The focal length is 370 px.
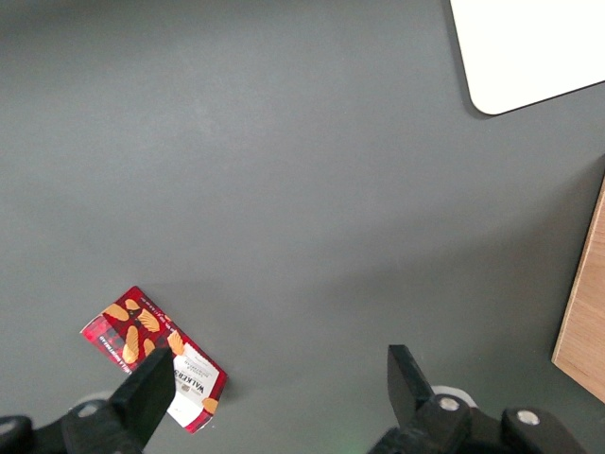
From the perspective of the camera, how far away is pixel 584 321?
0.555 meters

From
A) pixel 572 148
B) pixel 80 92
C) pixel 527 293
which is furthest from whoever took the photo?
pixel 527 293

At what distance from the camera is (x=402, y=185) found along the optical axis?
54.9cm

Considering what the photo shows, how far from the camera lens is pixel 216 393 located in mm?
554

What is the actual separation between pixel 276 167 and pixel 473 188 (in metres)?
0.298

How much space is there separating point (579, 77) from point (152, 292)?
27.81 inches

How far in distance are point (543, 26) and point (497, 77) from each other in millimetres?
86

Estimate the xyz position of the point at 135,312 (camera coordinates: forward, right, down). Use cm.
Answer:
(54.5, -25.3, 12.0)

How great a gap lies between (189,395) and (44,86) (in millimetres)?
476

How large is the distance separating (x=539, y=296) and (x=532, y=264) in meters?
0.058

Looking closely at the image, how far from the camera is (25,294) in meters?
0.570

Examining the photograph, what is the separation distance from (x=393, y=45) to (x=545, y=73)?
221 millimetres

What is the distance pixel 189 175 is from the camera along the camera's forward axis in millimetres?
538

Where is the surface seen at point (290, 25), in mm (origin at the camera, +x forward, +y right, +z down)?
(500, -20, -284)

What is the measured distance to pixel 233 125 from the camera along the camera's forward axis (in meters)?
0.525

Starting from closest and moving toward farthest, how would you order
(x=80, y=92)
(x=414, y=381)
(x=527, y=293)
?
(x=414, y=381) → (x=80, y=92) → (x=527, y=293)

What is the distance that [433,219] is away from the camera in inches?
22.11

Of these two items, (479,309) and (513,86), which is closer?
(513,86)

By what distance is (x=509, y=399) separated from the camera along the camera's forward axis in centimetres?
63.3

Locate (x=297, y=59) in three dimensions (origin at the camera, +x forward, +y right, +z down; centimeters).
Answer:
(50.9, -1.1, -24.1)

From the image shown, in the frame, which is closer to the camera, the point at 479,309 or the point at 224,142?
the point at 224,142

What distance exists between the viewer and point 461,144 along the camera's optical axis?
53.8 centimetres

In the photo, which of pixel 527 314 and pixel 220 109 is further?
pixel 527 314
